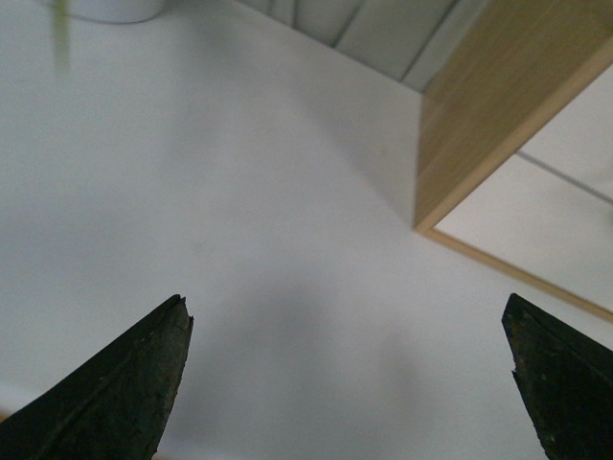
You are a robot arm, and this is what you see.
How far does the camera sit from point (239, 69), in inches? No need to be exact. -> around 17 inches
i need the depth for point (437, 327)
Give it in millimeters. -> around 310 millimeters
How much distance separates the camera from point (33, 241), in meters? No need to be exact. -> around 0.23 meters
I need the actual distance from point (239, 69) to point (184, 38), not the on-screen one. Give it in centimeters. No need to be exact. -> around 7 centimeters
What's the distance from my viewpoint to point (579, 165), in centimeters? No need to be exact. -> around 26 centimeters
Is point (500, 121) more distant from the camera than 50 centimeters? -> no
